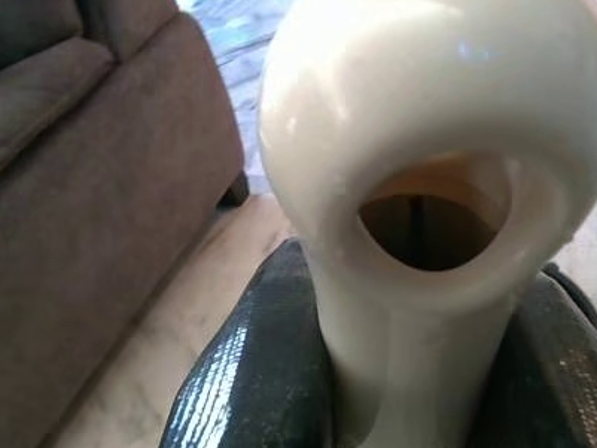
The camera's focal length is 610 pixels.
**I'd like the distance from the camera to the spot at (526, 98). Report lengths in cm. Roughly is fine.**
6 cm.

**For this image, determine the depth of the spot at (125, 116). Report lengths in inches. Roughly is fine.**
41 in.

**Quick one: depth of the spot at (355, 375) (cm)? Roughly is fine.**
7 cm.

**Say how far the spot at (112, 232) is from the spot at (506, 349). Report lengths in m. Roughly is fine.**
1.05 m.

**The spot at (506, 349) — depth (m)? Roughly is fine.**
0.07 m.

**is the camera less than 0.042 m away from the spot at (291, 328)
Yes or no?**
No.

